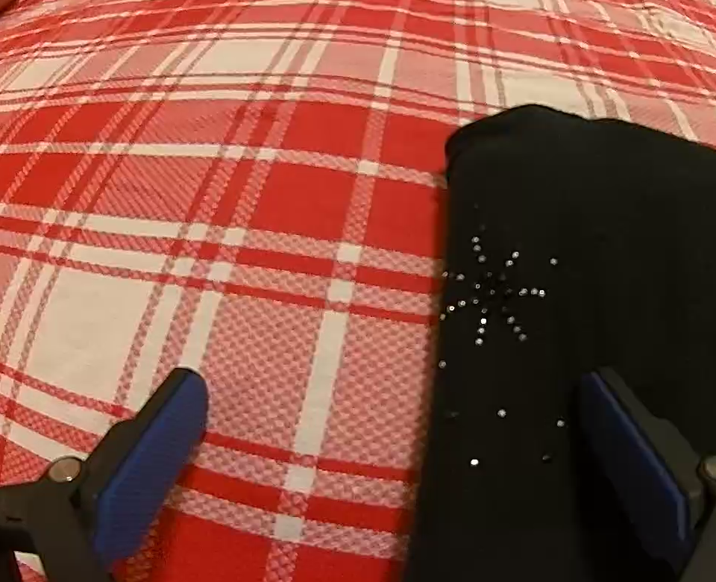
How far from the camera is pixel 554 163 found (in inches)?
5.47

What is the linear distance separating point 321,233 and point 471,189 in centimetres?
5.1

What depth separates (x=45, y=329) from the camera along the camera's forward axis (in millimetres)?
135

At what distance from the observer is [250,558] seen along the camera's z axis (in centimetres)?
10.0

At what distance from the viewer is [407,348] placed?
5.08 inches

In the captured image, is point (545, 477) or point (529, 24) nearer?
point (545, 477)

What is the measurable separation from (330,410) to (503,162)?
9.5cm

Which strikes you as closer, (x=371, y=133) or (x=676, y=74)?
(x=371, y=133)

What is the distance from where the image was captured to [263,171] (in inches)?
6.61

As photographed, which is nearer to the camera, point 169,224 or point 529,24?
point 169,224

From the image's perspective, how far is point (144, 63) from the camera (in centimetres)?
22.6

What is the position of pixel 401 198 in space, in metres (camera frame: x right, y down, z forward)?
(0.015, -0.033, 0.160)

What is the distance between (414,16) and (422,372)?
24.3cm

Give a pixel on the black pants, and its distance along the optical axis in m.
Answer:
(664, 333), 0.110 m

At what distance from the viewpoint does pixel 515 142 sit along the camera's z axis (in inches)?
5.76

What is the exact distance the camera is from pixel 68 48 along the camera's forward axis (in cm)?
25.8

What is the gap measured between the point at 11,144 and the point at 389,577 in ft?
0.869

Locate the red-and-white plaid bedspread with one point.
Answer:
(224, 154)

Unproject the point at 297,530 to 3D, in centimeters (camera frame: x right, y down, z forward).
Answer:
(-1.6, 6.0, 10.4)
